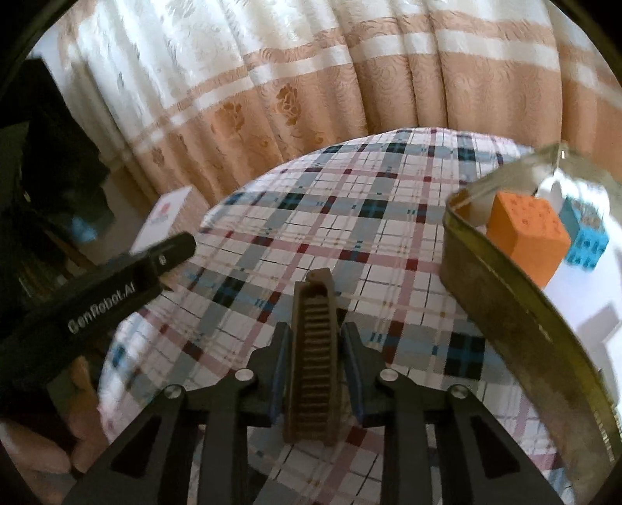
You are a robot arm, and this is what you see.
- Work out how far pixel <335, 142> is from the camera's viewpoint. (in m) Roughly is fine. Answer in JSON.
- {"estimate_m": 0.46}
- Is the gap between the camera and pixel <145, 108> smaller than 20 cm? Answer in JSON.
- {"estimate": false}
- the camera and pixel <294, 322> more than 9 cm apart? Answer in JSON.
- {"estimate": true}
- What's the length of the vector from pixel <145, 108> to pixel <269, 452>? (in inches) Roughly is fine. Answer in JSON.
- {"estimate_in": 35}
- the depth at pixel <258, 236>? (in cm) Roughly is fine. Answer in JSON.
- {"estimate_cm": 21}
